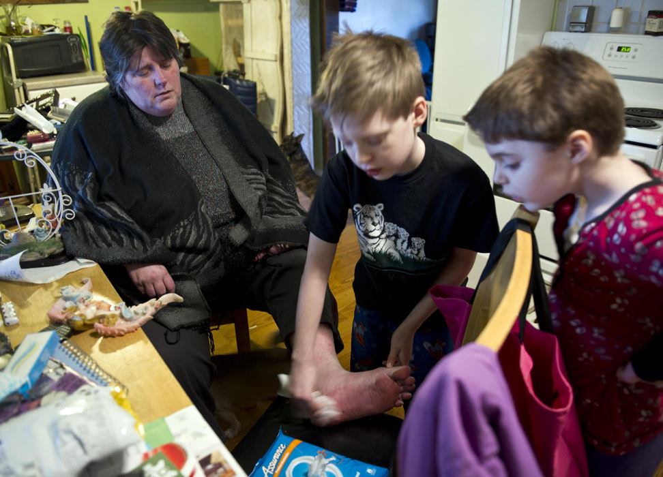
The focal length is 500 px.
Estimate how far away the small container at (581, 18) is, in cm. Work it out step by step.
Opposite edges: (581, 5), (581, 32)
Physical size ≈ 13.0 cm
Apparent size = 32 - 5 = 27 px
Depth = focal length · physical size / apparent size = 500 · 13.0 / 27 = 240.7 cm
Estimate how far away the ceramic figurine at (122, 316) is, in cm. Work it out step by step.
Opposite edges: (48, 314), (182, 298)
Physical size ≈ 27.0 cm
Apparent size = √((182 - 48)² + (314 - 298)²) = 135 px
Depth = focal length · physical size / apparent size = 500 · 27.0 / 135 = 100.0 cm
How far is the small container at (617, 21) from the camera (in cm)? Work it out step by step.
Opposite edges: (619, 6), (615, 31)
Physical size ≈ 11.5 cm
Apparent size = √((619 - 615)² + (31 - 6)²) = 25 px
Depth = focal length · physical size / apparent size = 500 · 11.5 / 25 = 230.0 cm
